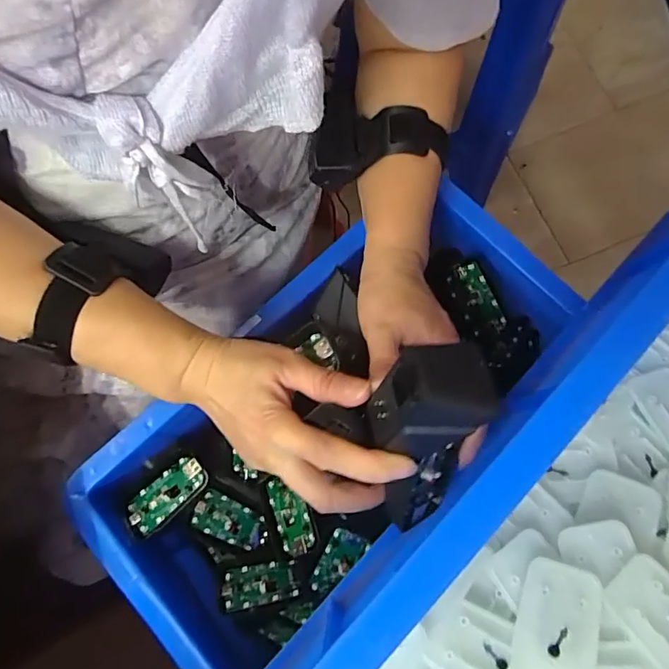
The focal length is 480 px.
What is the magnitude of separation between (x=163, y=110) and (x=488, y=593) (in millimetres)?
324

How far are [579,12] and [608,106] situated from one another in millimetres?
226

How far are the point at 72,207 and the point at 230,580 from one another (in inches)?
11.68

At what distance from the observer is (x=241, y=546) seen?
399 mm

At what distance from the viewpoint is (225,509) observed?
404mm

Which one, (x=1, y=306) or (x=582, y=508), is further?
(x=582, y=508)

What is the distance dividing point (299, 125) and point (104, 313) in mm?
152

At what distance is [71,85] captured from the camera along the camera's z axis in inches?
8.45

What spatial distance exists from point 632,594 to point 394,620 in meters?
0.166

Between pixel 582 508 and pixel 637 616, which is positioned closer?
pixel 637 616

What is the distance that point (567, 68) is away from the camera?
110.1 cm

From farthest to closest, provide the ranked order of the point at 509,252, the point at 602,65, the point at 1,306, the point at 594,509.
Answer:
the point at 602,65
the point at 509,252
the point at 594,509
the point at 1,306

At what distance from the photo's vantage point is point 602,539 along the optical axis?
0.290 metres

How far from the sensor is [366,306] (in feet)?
1.034

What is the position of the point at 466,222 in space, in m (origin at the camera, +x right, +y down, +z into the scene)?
(0.112, -0.095, 0.409)

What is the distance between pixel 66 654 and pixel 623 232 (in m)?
1.175

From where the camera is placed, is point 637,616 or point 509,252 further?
point 509,252

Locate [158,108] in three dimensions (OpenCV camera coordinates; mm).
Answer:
(-85, -110, 233)

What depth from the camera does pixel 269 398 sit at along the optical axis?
27.5cm

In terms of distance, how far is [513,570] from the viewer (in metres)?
0.291

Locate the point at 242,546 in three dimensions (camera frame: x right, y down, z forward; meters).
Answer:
(-0.077, 0.176, 0.399)

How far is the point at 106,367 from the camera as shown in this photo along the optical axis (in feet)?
0.947

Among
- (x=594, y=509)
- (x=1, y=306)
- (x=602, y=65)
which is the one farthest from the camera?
(x=602, y=65)
